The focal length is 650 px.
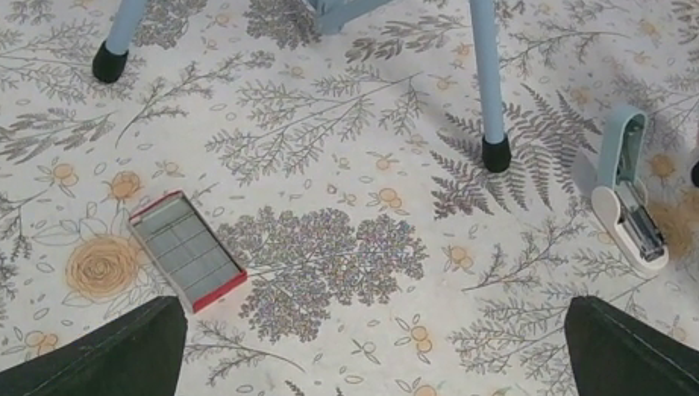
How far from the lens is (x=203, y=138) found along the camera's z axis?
0.44 metres

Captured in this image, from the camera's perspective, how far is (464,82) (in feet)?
1.61

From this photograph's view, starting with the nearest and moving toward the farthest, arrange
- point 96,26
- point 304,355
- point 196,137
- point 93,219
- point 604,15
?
point 304,355, point 93,219, point 196,137, point 96,26, point 604,15

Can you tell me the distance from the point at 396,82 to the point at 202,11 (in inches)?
6.07

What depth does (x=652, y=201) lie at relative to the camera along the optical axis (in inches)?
17.86

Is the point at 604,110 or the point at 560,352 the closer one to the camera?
the point at 560,352

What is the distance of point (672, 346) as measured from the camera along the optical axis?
0.341 feet

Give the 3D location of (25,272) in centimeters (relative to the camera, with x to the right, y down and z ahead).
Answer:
(-18.2, 4.2, 37.6)

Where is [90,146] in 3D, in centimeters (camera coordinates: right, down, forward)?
(-16.3, -3.2, 42.4)

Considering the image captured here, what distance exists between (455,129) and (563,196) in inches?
3.51

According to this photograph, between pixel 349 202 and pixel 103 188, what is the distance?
5.97 inches

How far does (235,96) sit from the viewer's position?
0.46 metres

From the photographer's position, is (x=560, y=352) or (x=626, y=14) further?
(x=626, y=14)

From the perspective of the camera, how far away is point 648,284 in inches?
16.42

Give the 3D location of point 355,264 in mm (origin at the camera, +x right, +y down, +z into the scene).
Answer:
(4, 41, 401)

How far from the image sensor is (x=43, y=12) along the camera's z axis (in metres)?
0.48

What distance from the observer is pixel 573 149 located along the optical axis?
46.9 centimetres

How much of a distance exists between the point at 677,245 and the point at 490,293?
145mm

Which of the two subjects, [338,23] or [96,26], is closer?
[338,23]

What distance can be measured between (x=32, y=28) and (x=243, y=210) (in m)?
0.21

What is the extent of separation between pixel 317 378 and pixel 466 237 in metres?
0.13

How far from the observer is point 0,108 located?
0.43 metres

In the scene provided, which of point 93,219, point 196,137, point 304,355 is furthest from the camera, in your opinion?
point 196,137
